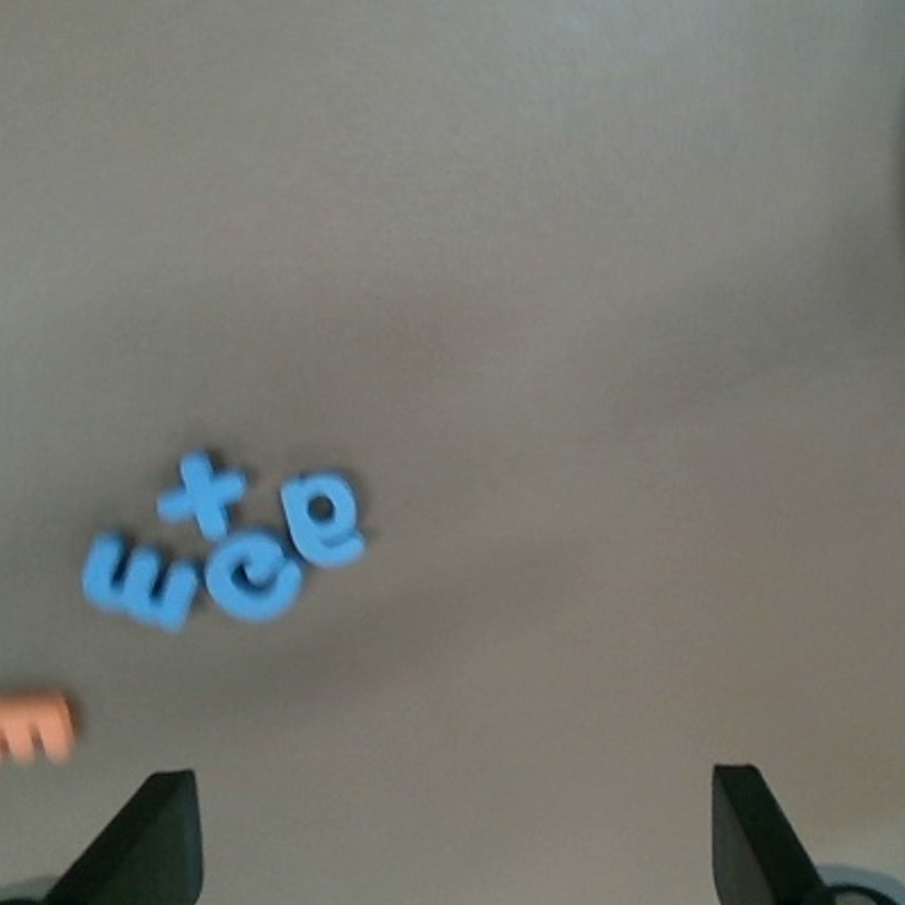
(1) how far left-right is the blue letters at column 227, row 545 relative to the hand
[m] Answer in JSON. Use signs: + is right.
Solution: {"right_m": -0.086}
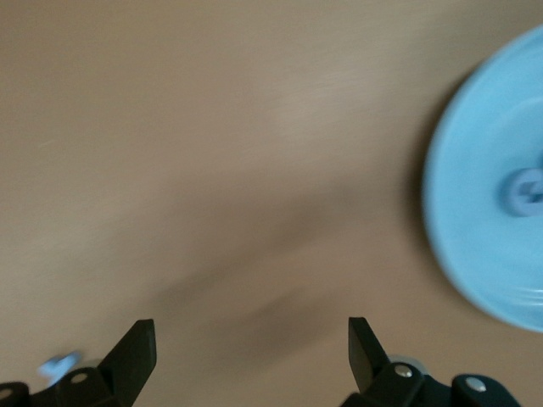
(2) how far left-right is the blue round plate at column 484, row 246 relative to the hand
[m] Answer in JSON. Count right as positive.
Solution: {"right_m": 0.158}
